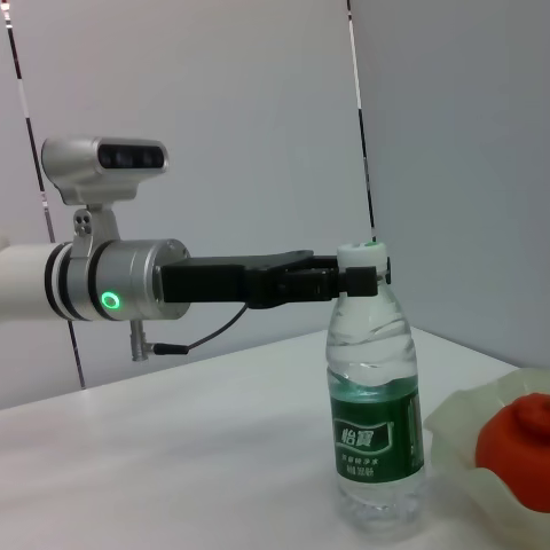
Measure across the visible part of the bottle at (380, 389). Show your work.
Real size ≈ 5.5 cm
Endpoints: (330, 394), (417, 387)
Apparent size = √((417 - 330)² + (394 - 387)²) = 87 px
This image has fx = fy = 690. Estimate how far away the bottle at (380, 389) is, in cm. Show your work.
Distance = focal length · real size / apparent size = 690 · 5.5 / 87 = 43.6 cm
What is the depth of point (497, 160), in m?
0.71
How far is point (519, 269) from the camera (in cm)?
71.5
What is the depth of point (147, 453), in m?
0.63
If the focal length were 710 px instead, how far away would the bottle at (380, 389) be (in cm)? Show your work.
Distance = focal length · real size / apparent size = 710 · 5.5 / 87 = 44.9 cm
